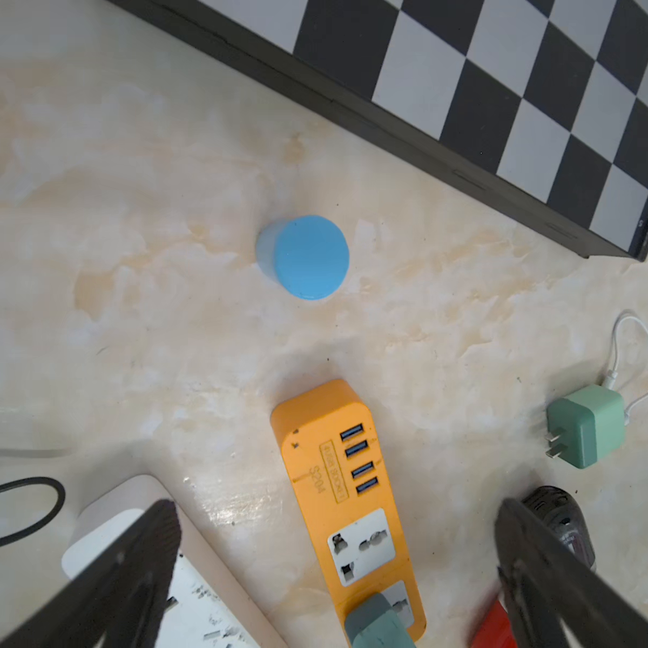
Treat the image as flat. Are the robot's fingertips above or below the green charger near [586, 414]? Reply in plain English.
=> The robot's fingertips appear below the green charger near [586, 414] in the image.
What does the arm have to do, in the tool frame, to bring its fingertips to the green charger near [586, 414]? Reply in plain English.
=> The hand-frame displacement from the fingertips to the green charger near [586, 414] is 17.1 cm to the right, 8.2 cm down and 13.2 cm forward.
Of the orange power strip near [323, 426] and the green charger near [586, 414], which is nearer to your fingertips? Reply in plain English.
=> If you compare the orange power strip near [323, 426] and the green charger near [586, 414], the one nearest the gripper jaws is the orange power strip.
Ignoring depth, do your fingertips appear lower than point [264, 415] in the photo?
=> Yes.
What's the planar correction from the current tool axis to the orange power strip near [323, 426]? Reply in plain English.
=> Aligning the claw with the orange power strip near [323, 426] in the tool frame takes 0.7 cm to the left and 3.8 cm down.
